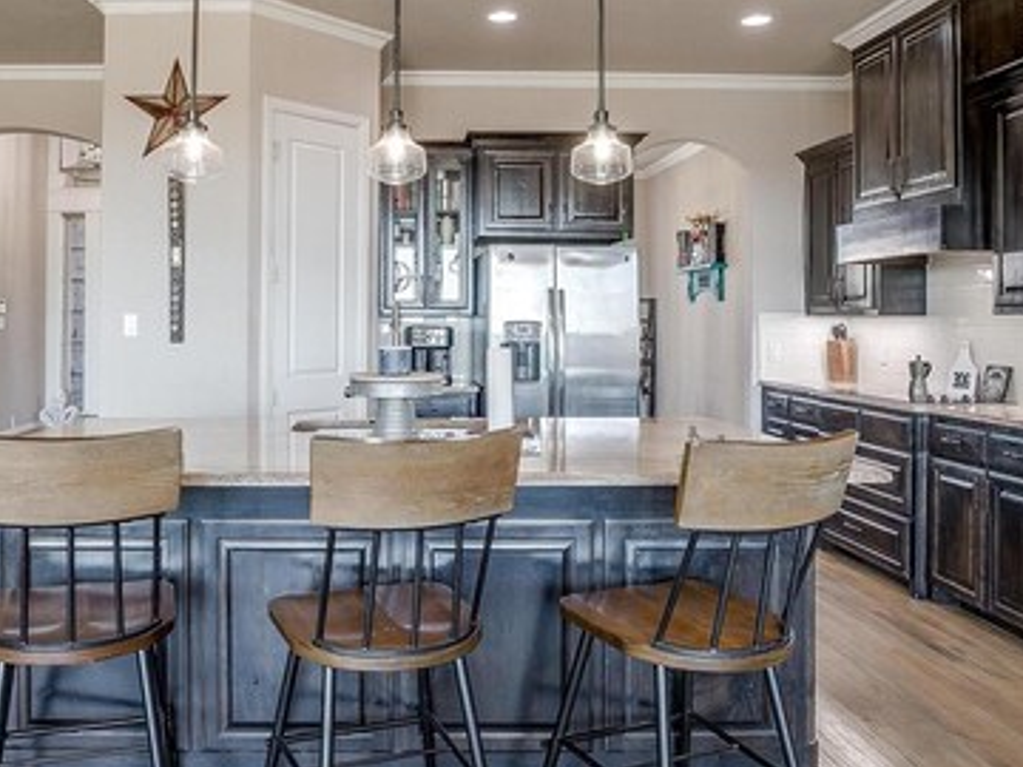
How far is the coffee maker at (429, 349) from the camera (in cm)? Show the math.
Opposite edges: (446, 324), (446, 383)
Real size ~ 37.0 cm
Size in pixels = 383 - 324 = 59 px
Focal length ~ 920 px
Depth = focal length * real size / size in pixels = 920 * 37.0 / 59 = 576.9 cm
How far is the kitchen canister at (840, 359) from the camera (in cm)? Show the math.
Opposite edges: (840, 322), (840, 387)
Real size ~ 38.3 cm
Size in pixels = 387 - 322 = 65 px
Depth = focal length * real size / size in pixels = 920 * 38.3 / 65 = 542.1 cm
